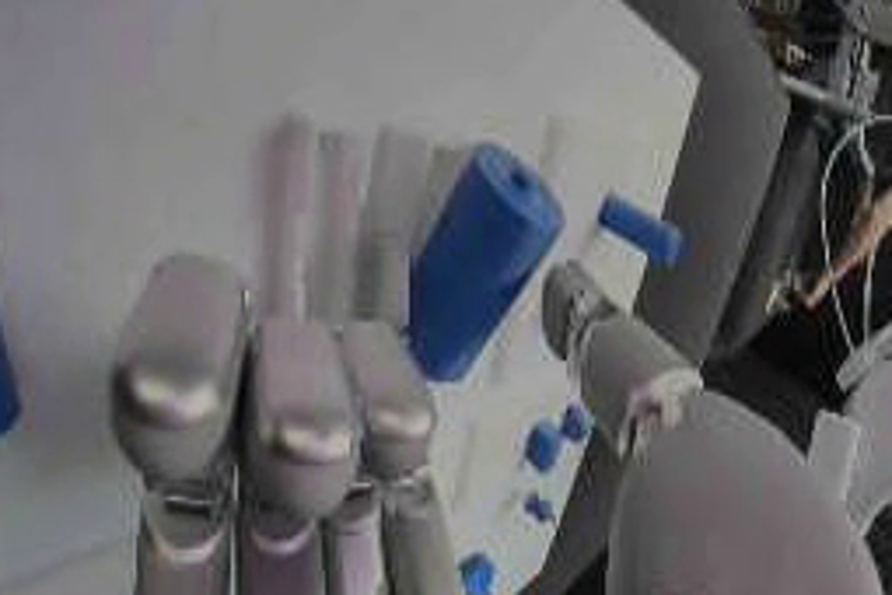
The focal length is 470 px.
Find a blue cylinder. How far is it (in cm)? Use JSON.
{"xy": [498, 222], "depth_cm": 13.8}
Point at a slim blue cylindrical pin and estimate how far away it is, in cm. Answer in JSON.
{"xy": [659, 239], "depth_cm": 22.2}
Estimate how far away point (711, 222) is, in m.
0.440
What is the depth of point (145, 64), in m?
0.084
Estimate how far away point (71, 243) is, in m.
0.087
